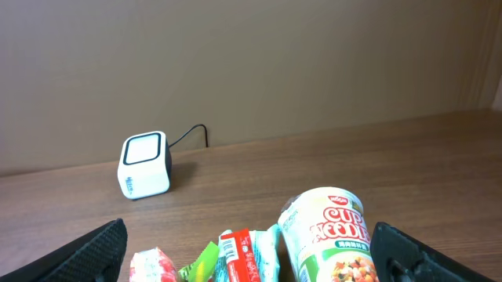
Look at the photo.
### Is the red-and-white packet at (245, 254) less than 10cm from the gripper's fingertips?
No.

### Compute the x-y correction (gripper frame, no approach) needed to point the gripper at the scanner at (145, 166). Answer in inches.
Move 7.6in left and 6.6in down.

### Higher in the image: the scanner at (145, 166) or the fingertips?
In the image, the scanner at (145, 166) appears higher than the fingertips.

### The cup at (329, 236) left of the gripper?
No.

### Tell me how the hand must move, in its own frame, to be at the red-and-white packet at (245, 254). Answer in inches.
Go 0.2in left, 6.1in down and 4.9in forward.

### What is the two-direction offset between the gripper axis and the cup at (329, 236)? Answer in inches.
It's 2.9in right and 4.1in down in the gripper's frame.

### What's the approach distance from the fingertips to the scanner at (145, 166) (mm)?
334mm along the approach axis.

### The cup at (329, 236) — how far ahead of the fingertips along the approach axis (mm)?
That'd be 102mm.

